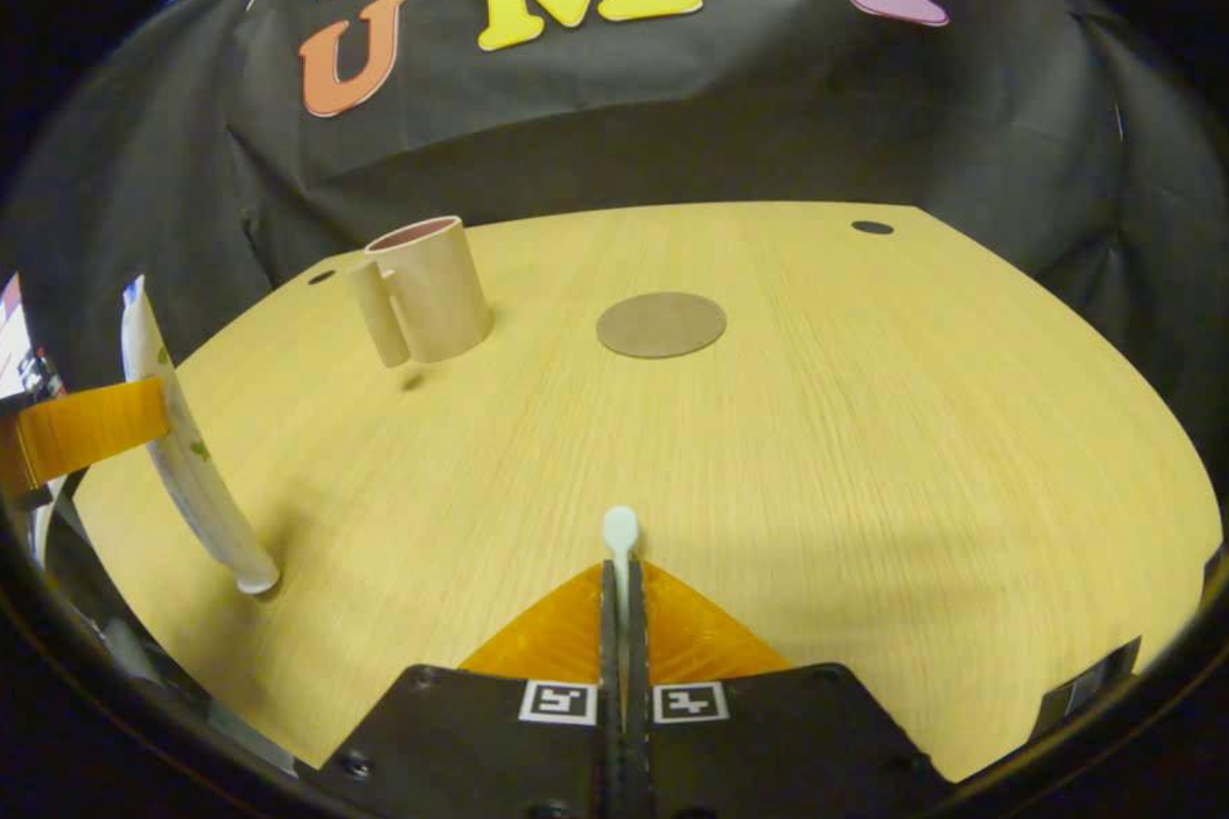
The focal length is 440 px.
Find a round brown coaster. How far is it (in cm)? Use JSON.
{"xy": [661, 324], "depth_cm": 32.6}
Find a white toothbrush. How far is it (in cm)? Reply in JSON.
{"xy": [620, 531], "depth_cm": 16.0}
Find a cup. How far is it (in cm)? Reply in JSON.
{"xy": [428, 287], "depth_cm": 28.1}
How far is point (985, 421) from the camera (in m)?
0.188
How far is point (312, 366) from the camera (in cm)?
34.8
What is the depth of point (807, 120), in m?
0.495
